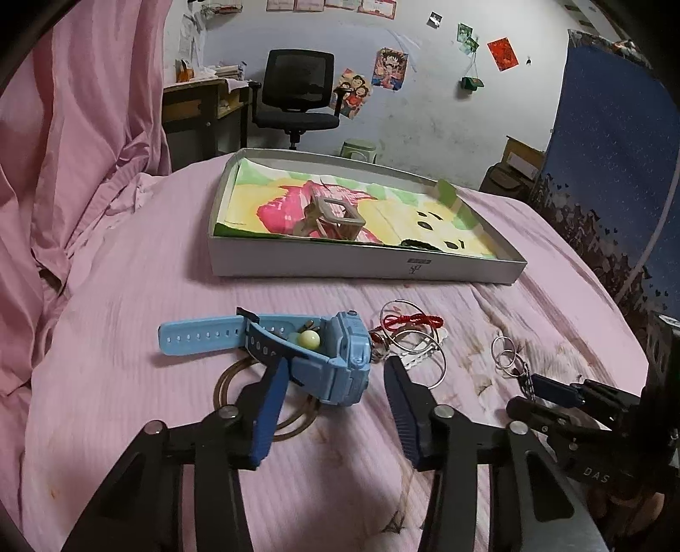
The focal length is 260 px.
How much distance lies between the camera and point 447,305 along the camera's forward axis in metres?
0.22

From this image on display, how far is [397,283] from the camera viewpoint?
22.3cm

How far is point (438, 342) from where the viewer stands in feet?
0.59

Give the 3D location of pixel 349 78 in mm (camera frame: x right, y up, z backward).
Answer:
(106, 1636, -1461)

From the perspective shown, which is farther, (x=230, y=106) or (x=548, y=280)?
(x=230, y=106)

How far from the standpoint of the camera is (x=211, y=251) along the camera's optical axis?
0.528 feet

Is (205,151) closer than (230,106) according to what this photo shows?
Yes

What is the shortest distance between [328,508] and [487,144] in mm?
2883

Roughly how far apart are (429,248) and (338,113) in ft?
5.22

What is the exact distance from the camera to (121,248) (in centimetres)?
18.4

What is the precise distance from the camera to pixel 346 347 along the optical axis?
115 mm

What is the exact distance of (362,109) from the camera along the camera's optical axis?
1.67 metres

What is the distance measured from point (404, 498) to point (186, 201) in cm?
33.7

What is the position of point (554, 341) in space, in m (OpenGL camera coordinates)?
(0.239, -0.050, -0.209)

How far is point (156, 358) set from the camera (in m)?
0.12

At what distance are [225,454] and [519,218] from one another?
2.209 feet

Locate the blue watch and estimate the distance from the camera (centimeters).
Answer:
[336, 365], 10.8 centimeters

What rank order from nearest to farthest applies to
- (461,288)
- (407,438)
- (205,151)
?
(407,438), (461,288), (205,151)
